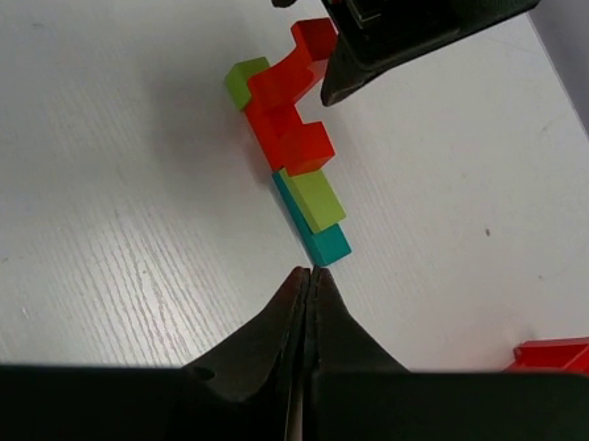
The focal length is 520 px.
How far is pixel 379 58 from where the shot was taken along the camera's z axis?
21.2 centimetres

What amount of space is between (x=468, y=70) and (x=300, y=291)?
1.451 ft

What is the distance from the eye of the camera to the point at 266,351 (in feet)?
0.283

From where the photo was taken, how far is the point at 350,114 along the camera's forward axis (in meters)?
0.417

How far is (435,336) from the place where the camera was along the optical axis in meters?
0.399

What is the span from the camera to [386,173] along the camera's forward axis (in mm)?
418

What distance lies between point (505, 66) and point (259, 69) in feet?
0.989

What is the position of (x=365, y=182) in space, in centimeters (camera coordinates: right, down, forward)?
(5.6, -3.0, 40.6)

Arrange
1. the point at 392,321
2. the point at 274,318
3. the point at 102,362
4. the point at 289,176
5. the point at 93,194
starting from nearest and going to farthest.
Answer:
the point at 274,318
the point at 102,362
the point at 93,194
the point at 289,176
the point at 392,321

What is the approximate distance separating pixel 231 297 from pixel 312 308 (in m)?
0.232

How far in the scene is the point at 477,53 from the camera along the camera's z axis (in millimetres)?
509

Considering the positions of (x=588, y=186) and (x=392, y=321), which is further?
(x=588, y=186)

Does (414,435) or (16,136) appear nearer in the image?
(414,435)

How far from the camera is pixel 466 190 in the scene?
1.492 ft

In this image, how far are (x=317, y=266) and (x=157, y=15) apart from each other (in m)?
0.206

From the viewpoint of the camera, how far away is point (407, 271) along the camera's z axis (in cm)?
40.3

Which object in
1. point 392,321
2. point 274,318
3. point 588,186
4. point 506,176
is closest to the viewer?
point 274,318

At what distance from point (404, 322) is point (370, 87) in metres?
0.196

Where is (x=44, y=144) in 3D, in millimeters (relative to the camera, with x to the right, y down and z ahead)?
(-144, -44, 309)

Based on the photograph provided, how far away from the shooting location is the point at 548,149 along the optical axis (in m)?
0.525

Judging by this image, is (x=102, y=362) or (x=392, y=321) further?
(x=392, y=321)

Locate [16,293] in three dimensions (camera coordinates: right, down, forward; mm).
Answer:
(-147, 39, 284)

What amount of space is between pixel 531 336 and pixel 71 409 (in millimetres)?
480
